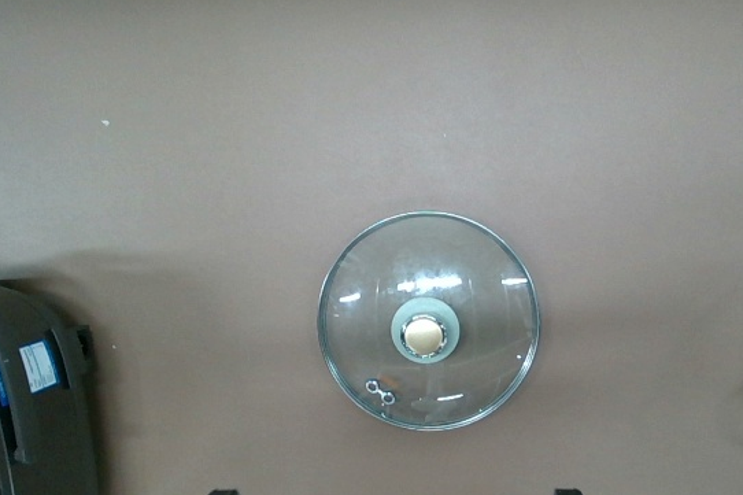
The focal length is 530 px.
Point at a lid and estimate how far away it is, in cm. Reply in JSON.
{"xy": [429, 318], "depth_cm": 54.8}
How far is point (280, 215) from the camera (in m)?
0.567
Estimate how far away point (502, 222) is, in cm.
55.6
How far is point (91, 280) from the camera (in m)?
0.588
